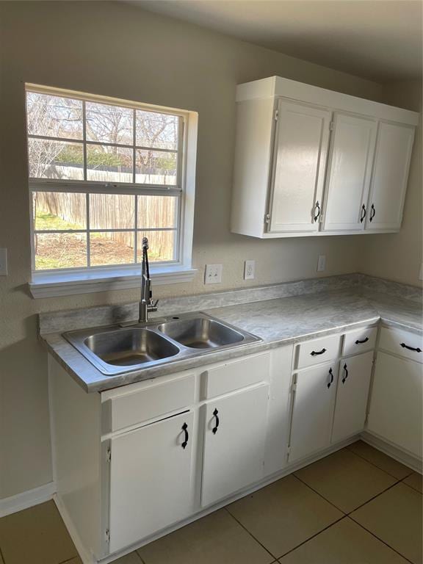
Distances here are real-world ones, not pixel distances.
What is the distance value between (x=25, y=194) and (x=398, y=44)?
2.04 m

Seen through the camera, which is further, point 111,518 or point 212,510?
point 212,510

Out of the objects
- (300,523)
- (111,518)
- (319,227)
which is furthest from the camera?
(319,227)

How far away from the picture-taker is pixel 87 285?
2084mm

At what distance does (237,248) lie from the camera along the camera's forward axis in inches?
103

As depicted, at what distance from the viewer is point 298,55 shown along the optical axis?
251 cm

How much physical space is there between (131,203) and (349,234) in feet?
5.04

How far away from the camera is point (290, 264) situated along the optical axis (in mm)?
2916

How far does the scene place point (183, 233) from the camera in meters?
2.46

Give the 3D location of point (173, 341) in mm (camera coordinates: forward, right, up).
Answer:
(2000, -178, -278)

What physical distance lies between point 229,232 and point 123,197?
67 cm

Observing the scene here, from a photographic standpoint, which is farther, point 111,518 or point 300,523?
point 300,523

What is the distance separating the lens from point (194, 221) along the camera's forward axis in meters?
2.38

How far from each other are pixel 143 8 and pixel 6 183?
1023 millimetres

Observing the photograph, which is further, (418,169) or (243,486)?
(418,169)

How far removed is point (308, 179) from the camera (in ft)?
7.96

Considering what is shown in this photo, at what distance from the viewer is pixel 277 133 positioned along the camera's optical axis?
222 centimetres

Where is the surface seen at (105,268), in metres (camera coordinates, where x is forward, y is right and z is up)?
(2.25, -0.56, 0.07)

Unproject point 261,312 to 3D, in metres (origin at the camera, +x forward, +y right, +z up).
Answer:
(2.55, 0.30, -0.18)

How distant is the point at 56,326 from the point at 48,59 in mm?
1177

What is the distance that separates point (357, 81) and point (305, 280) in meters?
1.41

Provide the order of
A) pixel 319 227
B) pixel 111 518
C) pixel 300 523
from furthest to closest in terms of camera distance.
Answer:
pixel 319 227
pixel 300 523
pixel 111 518

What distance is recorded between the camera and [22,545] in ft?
6.27
